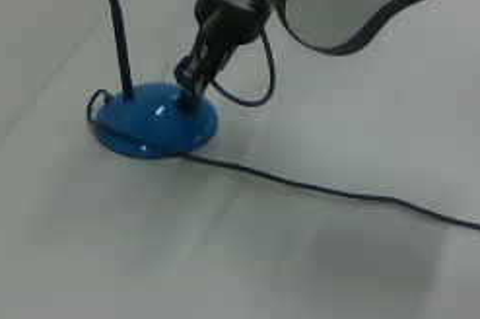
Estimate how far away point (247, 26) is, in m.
1.166
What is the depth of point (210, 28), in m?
1.175
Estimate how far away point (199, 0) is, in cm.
118.1
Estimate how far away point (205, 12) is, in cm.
117.3
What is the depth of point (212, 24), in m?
1.171
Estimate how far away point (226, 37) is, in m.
1.177
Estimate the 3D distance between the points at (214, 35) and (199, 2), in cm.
3.7
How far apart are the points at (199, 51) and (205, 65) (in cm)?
2.0
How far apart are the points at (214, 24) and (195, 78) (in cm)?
6.0
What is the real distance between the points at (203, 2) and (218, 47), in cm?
5.2
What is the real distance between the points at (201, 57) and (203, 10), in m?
0.050
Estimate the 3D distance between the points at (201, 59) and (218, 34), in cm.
3.6
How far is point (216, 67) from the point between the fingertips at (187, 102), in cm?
8.7
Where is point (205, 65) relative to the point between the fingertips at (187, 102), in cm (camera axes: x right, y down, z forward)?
1.5, -3.0, -9.0
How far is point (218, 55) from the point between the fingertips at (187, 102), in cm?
10.2
